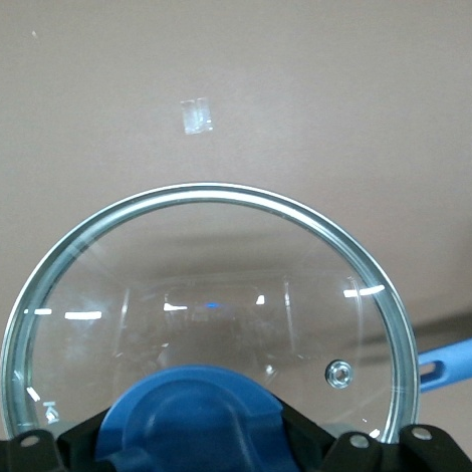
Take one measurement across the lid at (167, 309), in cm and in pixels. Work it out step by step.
Real size ≈ 16.1 cm
Edge pixels: (13, 308), (406, 313)
Size in pixels = sqrt((406 - 13)^2 + (313 - 308)^2) = 393 px
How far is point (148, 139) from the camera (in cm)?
35.6
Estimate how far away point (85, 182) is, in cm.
36.0
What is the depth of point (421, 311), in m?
0.38
